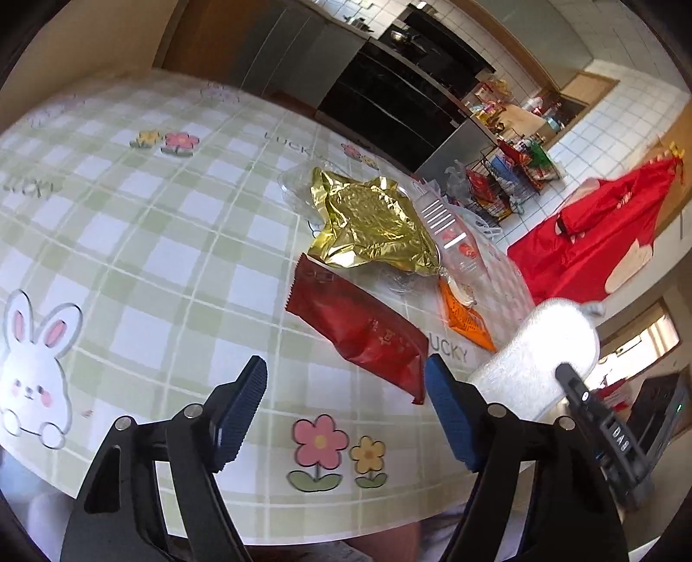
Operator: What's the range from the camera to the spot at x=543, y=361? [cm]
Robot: about 18.3 centimeters
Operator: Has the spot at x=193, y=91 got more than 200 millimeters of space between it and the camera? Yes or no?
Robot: yes
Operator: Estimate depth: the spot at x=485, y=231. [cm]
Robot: about 129.6 centimeters
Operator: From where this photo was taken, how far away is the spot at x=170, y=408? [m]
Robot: about 0.114 meters
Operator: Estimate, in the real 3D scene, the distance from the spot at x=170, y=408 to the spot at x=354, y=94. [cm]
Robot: about 206.0 centimeters
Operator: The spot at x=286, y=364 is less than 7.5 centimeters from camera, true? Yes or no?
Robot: no
